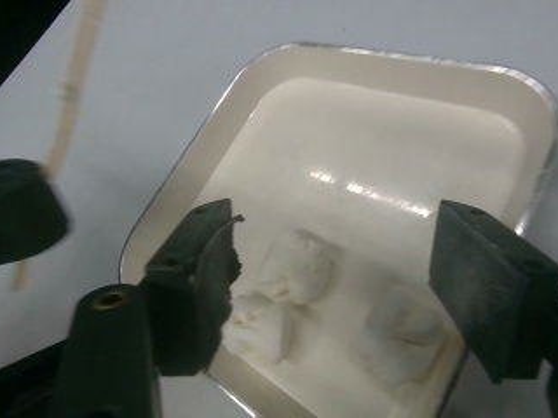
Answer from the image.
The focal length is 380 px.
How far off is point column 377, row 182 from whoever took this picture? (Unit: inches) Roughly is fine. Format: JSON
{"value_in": 6}
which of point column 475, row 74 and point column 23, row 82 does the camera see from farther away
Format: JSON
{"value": "point column 23, row 82"}
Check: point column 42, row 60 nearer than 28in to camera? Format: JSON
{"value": true}
